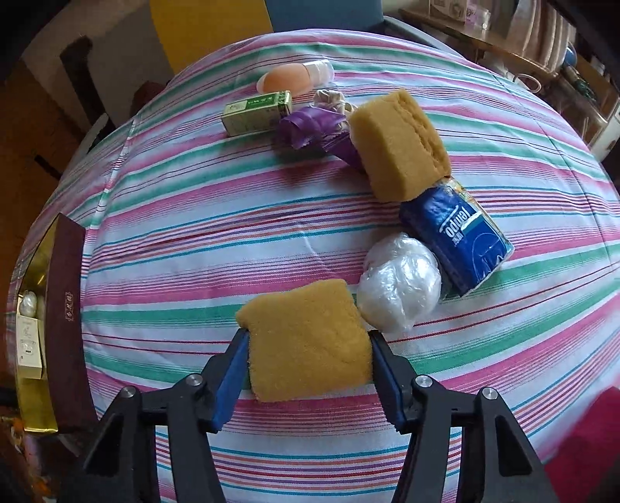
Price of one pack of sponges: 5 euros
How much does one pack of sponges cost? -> One pack of sponges costs 5 euros.
Distance of the striped tablecloth at pixel (213,217) from the lens, in millimetres? -> 186 mm
Can you estimate how far the surface at (134,216) is from the striped tablecloth at pixel (213,217), in millimetres? -> 114 mm
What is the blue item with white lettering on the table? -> A Tempo tissue packet.
What depth does the camera see the surface at (319,221) at, in millimetres? -> 170 mm
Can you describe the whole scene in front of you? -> I'm looking down at a table covered with a striped cloth, with a yellowish sponge-like block between my gripper's fingers. Nearby are another similar block, a blue packet, a shiny clear plastic ball-shaped bundle, a crumpled purple item, a small green and white box and a small peach-coloured bottle. An open box with a gold interior sits at the left, and chairs and other furniture are visible in the background.
nearer the camera? the surface at (431,236) or the surface at (134,216) -> the surface at (431,236)
